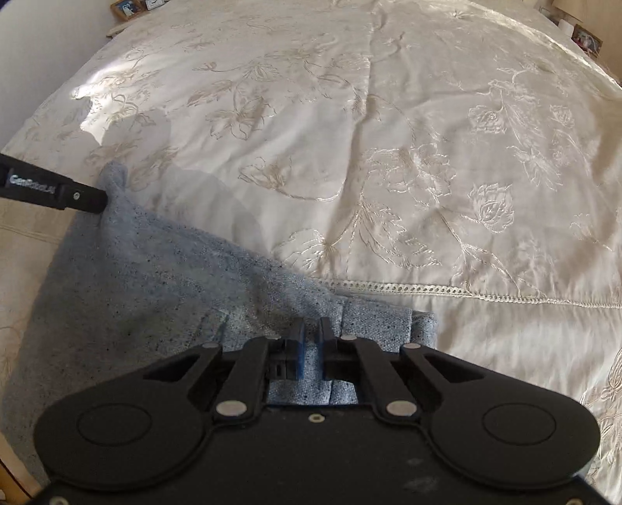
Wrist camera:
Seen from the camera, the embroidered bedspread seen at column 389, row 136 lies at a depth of 262 mm.
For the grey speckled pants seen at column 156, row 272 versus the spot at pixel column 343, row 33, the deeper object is the spot at pixel column 343, row 33.
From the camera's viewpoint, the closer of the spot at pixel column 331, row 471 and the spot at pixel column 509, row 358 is the spot at pixel column 331, row 471.
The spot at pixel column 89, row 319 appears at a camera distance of 165 mm.
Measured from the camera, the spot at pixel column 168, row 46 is 433 mm away.
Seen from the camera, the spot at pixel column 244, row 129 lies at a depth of 269 mm.
